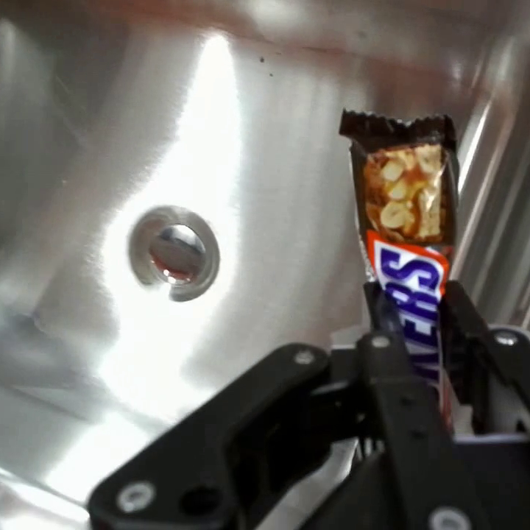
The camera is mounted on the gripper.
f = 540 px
Input: If the photo were rotated 90 degrees clockwise, which would be further right: the packet near column 403, row 160 or the drain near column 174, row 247?
Output: the packet
Input: Applying a synthetic depth-of-field filter focused right near the lens, which would lose more detail, the packet near column 403, row 160 or the drain?
Output: the drain
Input: If the packet near column 403, row 160 were dragged vertically to the bottom of the photo, would the bottom-left quarter contain it?
Output: no
Input: A list sorted from nearest to farthest from the camera puts the packet near column 403, row 160 before the drain. Is that order wrong or correct?
Output: correct
Input: Suppose a bug flipped the camera feed horizontally. Would the packet near column 403, row 160 then show up to the right or left of the drain?
Output: left
